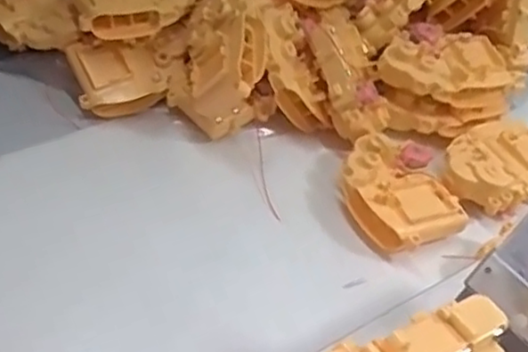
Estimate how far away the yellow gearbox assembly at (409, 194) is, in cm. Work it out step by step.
Edges: (361, 136), (430, 242)
Physical span ≈ 8.9 cm
Span in the image = √((430 − 361)² + (242 − 136)²) = 126 px
Focal length ≈ 680 px
Depth = focal length × physical span ÷ span in the image = 680 × 8.9 ÷ 126 = 48.0 cm
